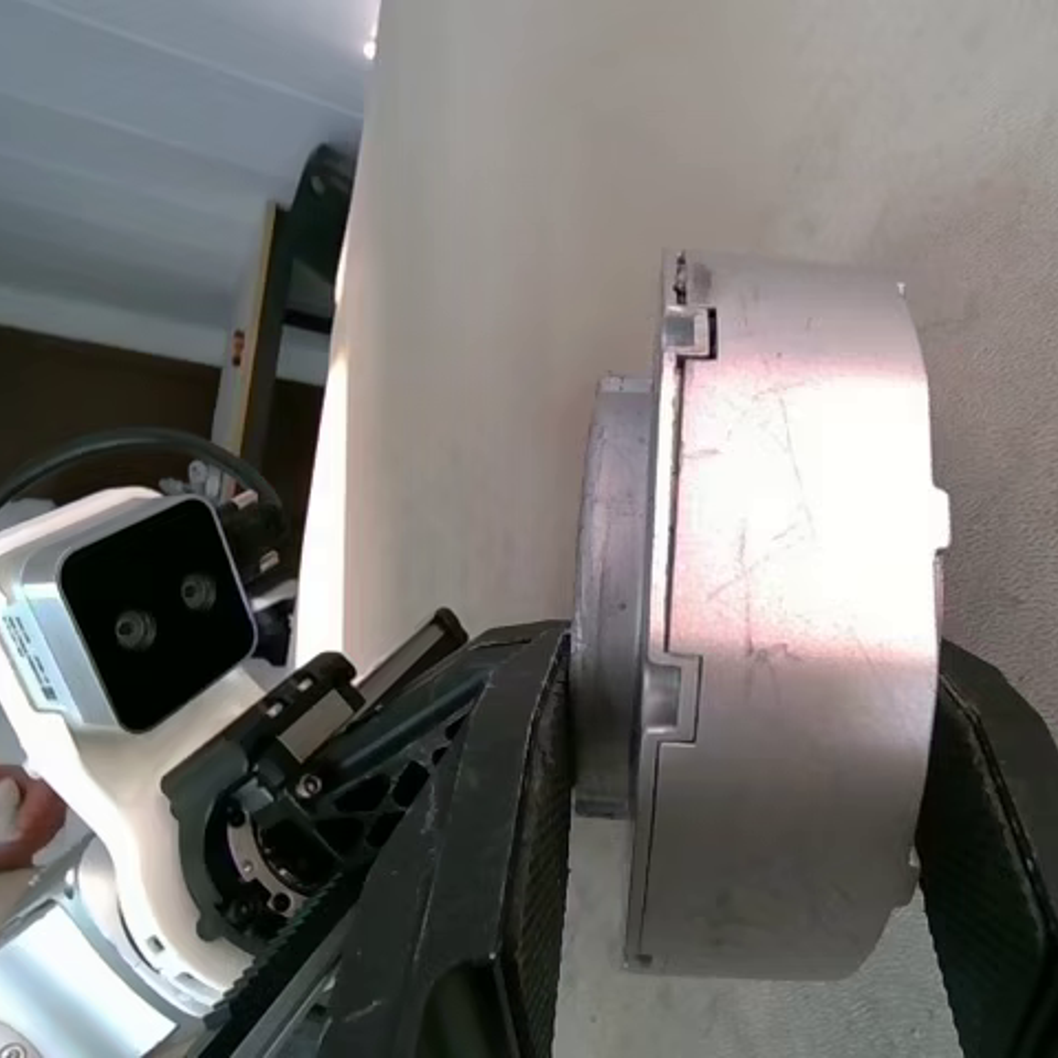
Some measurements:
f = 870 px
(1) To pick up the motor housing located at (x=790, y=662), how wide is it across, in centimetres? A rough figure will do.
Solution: 4
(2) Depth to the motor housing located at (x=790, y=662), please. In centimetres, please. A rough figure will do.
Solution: 8
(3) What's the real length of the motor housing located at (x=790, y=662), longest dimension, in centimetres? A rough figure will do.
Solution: 7
